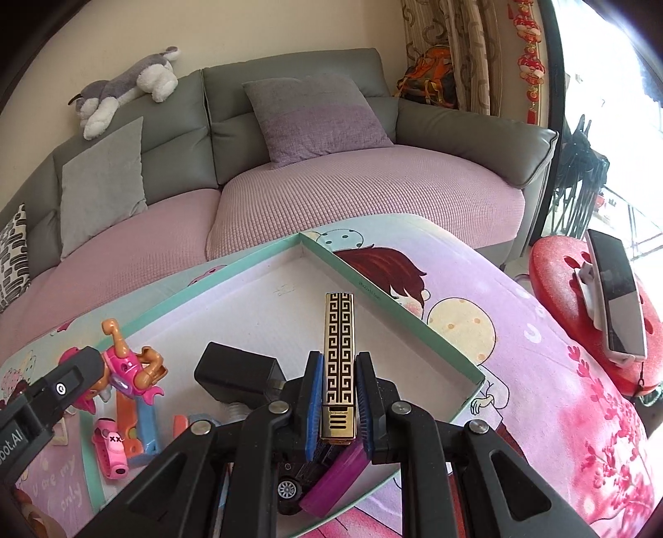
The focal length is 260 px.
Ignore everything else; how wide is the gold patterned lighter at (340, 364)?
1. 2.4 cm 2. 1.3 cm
2
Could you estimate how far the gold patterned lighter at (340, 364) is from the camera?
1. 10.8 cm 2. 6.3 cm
1
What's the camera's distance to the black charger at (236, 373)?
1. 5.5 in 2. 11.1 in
1
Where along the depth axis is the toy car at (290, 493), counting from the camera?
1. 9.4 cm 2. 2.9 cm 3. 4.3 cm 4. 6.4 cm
1
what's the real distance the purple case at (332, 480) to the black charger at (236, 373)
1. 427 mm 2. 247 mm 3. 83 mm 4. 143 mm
3
